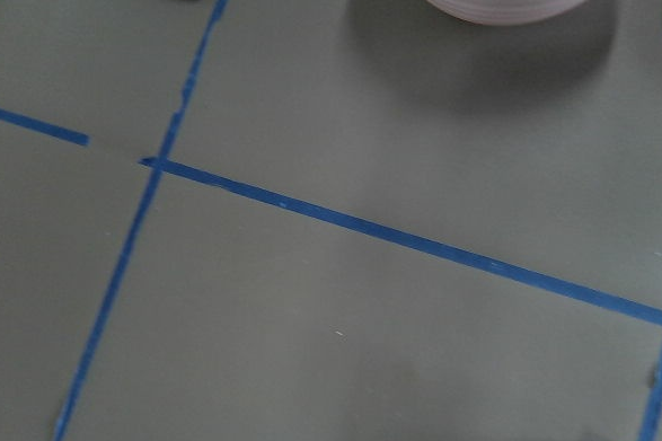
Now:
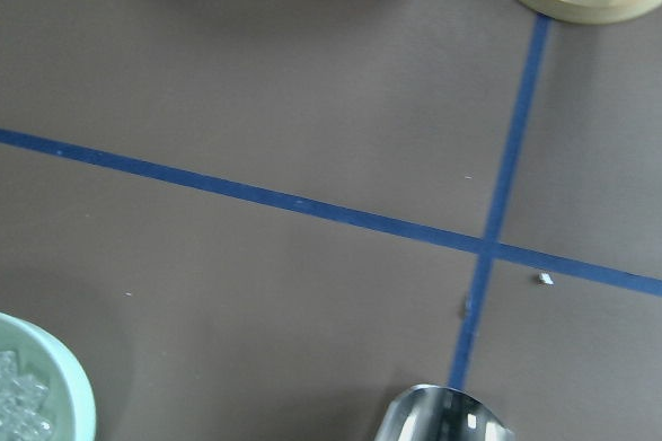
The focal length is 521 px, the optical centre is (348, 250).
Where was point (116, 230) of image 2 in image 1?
[328, 277]
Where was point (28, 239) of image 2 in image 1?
[251, 278]
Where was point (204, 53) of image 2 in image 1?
[413, 126]
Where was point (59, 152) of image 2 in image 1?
[282, 205]
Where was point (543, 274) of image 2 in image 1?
out of view
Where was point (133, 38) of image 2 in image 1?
[351, 110]
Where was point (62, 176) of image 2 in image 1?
[283, 226]
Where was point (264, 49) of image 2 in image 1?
[468, 124]
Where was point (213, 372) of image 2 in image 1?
[409, 413]
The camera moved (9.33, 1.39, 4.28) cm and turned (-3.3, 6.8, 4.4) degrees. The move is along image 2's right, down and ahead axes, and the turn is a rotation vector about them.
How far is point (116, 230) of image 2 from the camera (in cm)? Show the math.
Match in image 1: (328, 277)
Lens distortion: small
Corrected for the turn = (328, 277) rotated by (3.3, -6.8, -4.4) degrees = (267, 251)
Shift in x = 267 - 116 = 151 px
Pixels from centre = 267 - 348 = -81 px
Depth = (focal length · move right - pixels from centre · move ahead) / shift = (521 · 9.33 - (-81) · 4.28) / 151 = (4860.93 - (-346.68)) / 151 = 5207.61 / 151 = 34.5 cm
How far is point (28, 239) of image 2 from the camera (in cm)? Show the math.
Match in image 1: (251, 278)
Lens distortion: small
Corrected for the turn = (251, 278) rotated by (3.3, -6.8, -4.4) degrees = (187, 258)
Shift in x = 187 - 28 = 159 px
Pixels from centre = 187 - 348 = -161 px
Depth = (focal length · move right - pixels from centre · move ahead) / shift = (521 · 9.33 - (-161) · 4.28) / 159 = (4860.93 - (-689.08)) / 159 = 5550.01 / 159 = 34.9 cm
